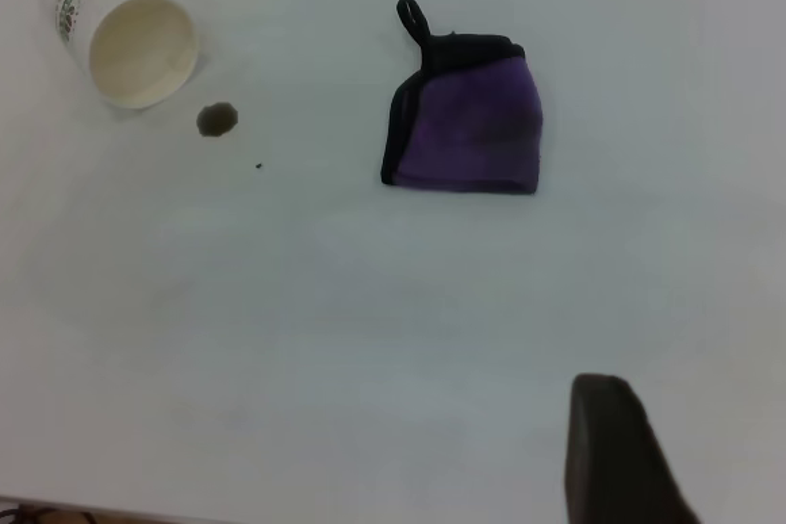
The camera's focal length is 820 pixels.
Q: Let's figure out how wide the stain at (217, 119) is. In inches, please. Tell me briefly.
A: A gripper closing on the stain at (217, 119) needs an opening of about 1.2 in.
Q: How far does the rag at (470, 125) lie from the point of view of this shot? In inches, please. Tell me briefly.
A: The range from the camera to the rag at (470, 125) is 22.4 in.
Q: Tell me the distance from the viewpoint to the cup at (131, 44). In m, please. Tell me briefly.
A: The z-distance from the camera to the cup at (131, 44) is 0.637 m.
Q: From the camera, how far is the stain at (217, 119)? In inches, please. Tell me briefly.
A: Along the camera's viewing axis, the stain at (217, 119) is 24.2 in out.
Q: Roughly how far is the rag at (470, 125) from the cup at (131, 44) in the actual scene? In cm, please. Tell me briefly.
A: The distance separating the rag at (470, 125) and the cup at (131, 44) is roughly 27.2 cm.
